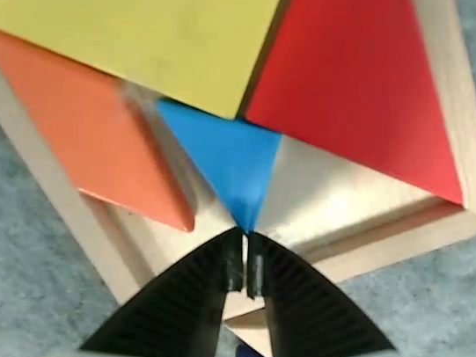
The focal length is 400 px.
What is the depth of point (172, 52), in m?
0.098
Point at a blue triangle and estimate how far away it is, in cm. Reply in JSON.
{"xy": [231, 154], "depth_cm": 10.6}
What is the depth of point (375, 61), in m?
0.100
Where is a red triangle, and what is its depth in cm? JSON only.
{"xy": [359, 69], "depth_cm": 10.0}
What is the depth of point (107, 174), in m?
0.110
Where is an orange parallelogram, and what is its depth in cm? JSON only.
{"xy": [77, 122], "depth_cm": 10.5}
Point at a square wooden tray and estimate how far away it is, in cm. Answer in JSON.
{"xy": [453, 104], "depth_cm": 10.5}
